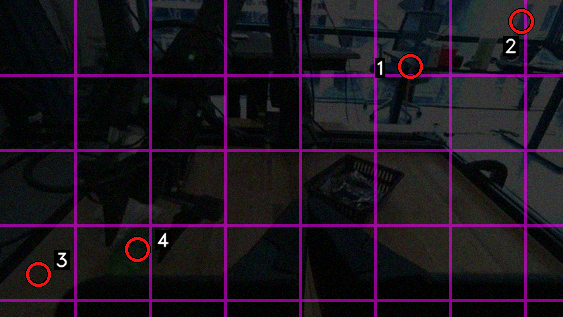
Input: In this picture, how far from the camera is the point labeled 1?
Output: 221.9cm.
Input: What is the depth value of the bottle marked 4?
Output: 37.7cm.
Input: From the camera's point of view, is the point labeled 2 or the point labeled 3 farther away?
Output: The point labeled 2.
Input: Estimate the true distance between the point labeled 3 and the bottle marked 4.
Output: 11.7cm.
